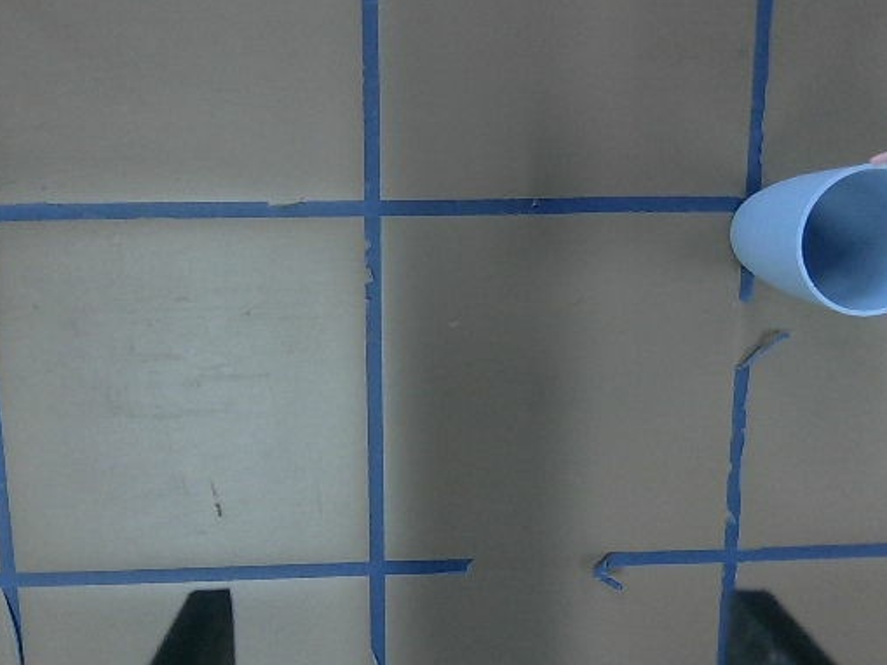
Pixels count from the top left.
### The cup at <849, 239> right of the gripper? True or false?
True.

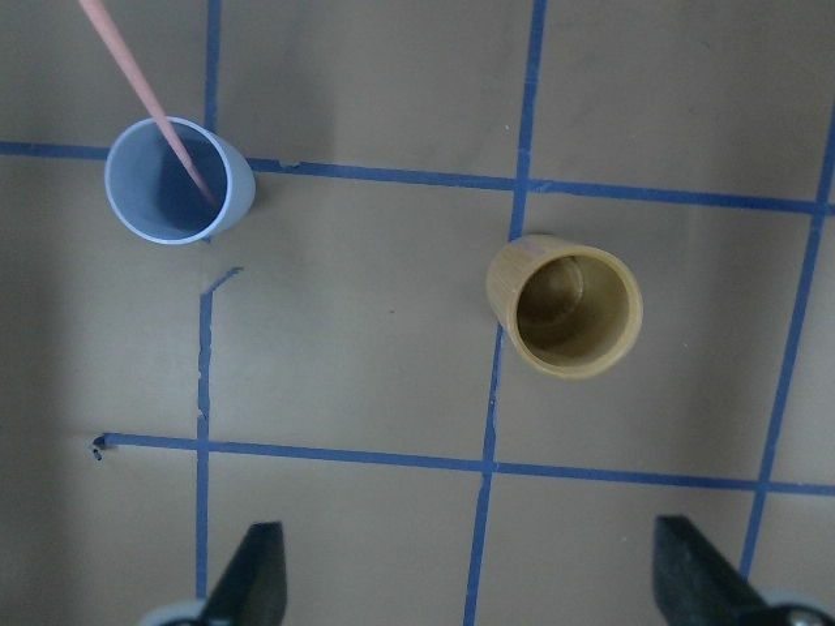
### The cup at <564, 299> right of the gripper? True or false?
True.

